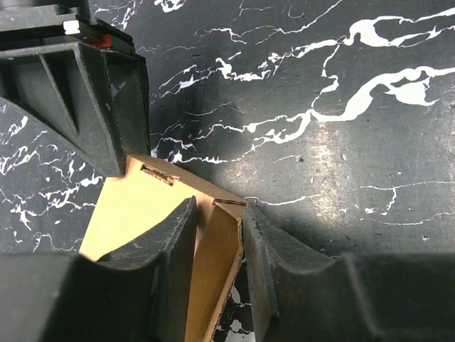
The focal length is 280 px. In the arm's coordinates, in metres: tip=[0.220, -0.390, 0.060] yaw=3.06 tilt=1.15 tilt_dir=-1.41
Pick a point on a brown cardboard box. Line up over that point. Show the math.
Brown cardboard box: pixel (136, 201)
Going straight down, the gripper lands at: (218, 208)
Gap right in the image ≈ -0.057 m
Gap up in the image ≈ 0.006 m
Image right, in the arm's axes = (cos(yaw), sin(yaw)) = (cos(3.06), sin(3.06)) = (-0.997, 0.082)
Image up, in the arm's axes = (-sin(yaw), cos(yaw)) = (-0.082, -0.997)
Move = gap right × image right + gap up × image up = -0.057 × (-0.997, 0.082) + 0.006 × (-0.082, -0.997) = (0.056, -0.011) m
New position = tip + move = (0.220, -0.390) + (0.056, -0.011) = (0.276, -0.401) m
Length of the move = √(0.056² + (-0.011)²) = 0.057 m
Lined up to begin with (within 0.02 m)? 0.057 ≥ 0.02, so no
